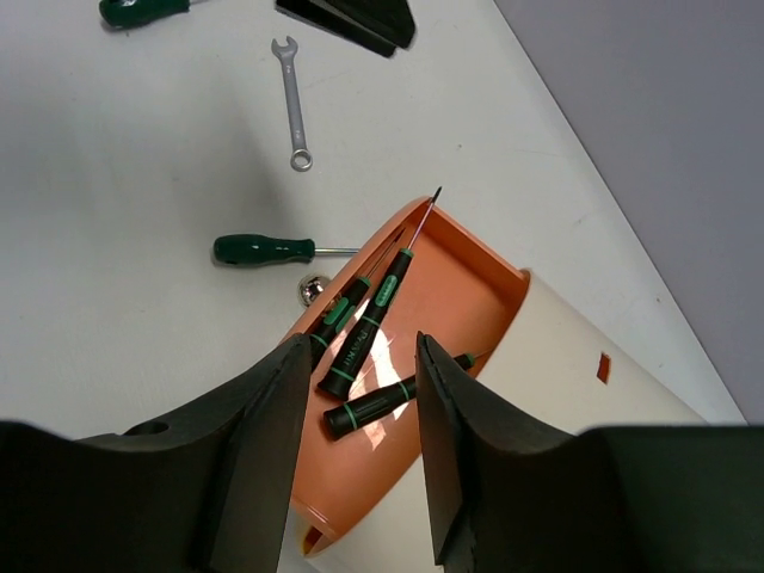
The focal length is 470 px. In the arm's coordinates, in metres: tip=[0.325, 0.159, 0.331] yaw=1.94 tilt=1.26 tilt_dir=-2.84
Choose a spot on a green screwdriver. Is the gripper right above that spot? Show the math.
Green screwdriver: at (338, 381)
Going straight down, the gripper lands at: (321, 402)
Gap right in the picture ≈ 0.008 m
Gap up in the picture ≈ 0.010 m
Picture right, in the arm's axes = (cos(yaw), sin(yaw)) = (cos(1.94), sin(1.94)) = (-0.361, 0.933)
Picture up, in the arm's axes = (-sin(yaw), cos(yaw)) = (-0.933, -0.361)
Move = gap right × picture right + gap up × picture up = 0.008 × (-0.361, 0.933) + 0.010 × (-0.933, -0.361) = (-0.012, 0.004) m
Target = tip + move = (0.325, 0.159) + (-0.012, 0.004) = (0.313, 0.163) m
Length of the move = √((-0.012)² + 0.004²) = 0.013 m
Lined up (within 0.02 m)? 0.013 < 0.02, so yes
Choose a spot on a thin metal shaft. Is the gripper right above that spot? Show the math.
Thin metal shaft: at (410, 245)
Going straight down, the gripper lands at: (321, 402)
Gap right in the picture ≈ 0.050 m
Gap up in the picture ≈ 0.099 m
Picture right, in the arm's axes = (cos(yaw), sin(yaw)) = (cos(1.94), sin(1.94)) = (-0.361, 0.933)
Picture up, in the arm's axes = (-sin(yaw), cos(yaw)) = (-0.933, -0.361)
Move = gap right × picture right + gap up × picture up = 0.050 × (-0.361, 0.933) + 0.099 × (-0.933, -0.361) = (-0.110, 0.011) m
Target = tip + move = (0.325, 0.159) + (-0.110, 0.011) = (0.215, 0.170) m
Length of the move = √((-0.110)² + 0.011²) = 0.111 m
Lined up (within 0.02 m)? 0.111 ≥ 0.02, so no
